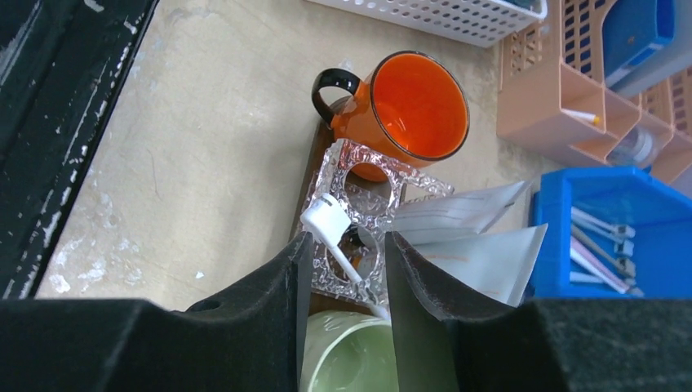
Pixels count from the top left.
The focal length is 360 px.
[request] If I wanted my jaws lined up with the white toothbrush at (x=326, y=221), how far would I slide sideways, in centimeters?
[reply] 1.3 centimeters left, more or less.
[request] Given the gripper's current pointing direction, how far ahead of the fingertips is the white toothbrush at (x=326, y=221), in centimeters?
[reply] About 3.3 centimeters, forward only.
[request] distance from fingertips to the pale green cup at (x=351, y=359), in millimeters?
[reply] It's 157 millimeters.
